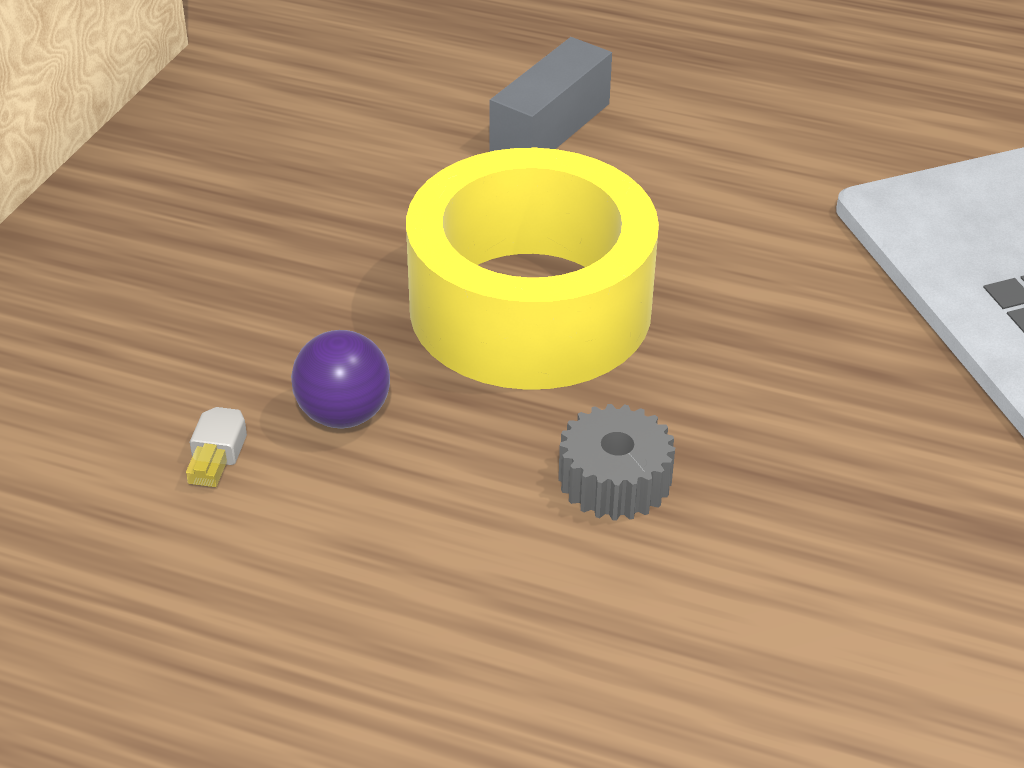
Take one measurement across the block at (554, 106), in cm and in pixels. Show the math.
True size ≈ 3.9 cm
Opposite edges: (527, 71), (574, 132)
Apparent size = √((574 - 527)² + (132 - 71)²) = 77 px
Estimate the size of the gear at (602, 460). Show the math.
True size ≈ 4.4 cm
Opposite edges: (559, 456), (672, 468)
Apparent size = √((672 - 559)² + (468 - 456)²) = 114 px
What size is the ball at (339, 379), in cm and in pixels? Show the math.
True size ≈ 3.9 cm
Opposite edges: (291, 379), (389, 379)
Apparent size = 389 - 291 = 98 px
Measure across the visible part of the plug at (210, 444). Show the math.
True size ≈ 2.0 cm
Opposite edges: (191, 437), (237, 456)
Apparent size = √((237 - 191)² + (456 - 437)²) = 50 px
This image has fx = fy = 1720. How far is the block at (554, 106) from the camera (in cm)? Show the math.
Depth = focal length · true size / apparent size = 1720 · 3.9 / 77 = 87.1 cm
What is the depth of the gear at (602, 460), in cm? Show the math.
Depth = focal length · true size / apparent size = 1720 · 4.4 / 114 = 66.4 cm
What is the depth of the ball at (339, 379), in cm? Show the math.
Depth = focal length · true size / apparent size = 1720 · 3.9 / 98 = 68.4 cm
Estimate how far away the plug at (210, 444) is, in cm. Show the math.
Depth = focal length · true size / apparent size = 1720 · 2.0 / 50 = 68.8 cm
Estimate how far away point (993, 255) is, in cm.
77.1
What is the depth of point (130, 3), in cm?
85.4
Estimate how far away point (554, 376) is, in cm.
71.7
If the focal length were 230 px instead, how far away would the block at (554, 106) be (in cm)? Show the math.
Depth = focal length · true size / apparent size = 230 · 3.9 / 77 = 11.6 cm
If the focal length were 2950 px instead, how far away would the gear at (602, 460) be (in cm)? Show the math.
Depth = focal length · true size / apparent size = 2950 · 4.4 / 114 = 113.9 cm
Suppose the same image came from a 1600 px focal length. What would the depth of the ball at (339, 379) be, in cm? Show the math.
Depth = focal length · true size / apparent size = 1600 · 3.9 / 98 = 63.7 cm
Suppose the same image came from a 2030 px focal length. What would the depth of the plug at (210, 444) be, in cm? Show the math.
Depth = focal length · true size / apparent size = 2030 · 2.0 / 50 = 81.2 cm
